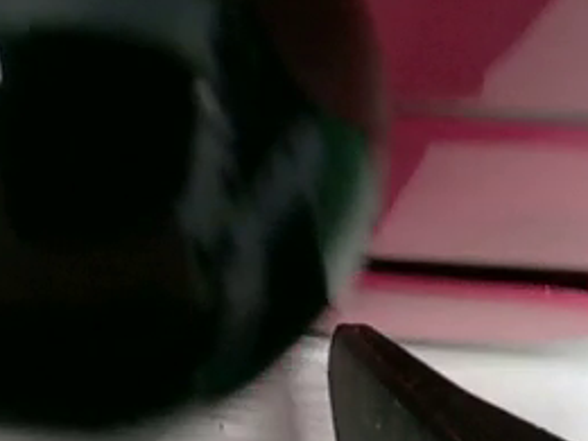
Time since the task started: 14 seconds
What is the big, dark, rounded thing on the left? It is a dark, shiny, rounded object, but it is too close and blurred to say exactly what it is.
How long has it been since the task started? It has been 14 seconds since the task started.
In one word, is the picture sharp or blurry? Blurry
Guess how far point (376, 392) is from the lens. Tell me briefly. 120 mm from the camera.
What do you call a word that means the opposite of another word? A word that means the opposite of another is called an antonym.
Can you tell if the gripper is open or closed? No, it isn't clear
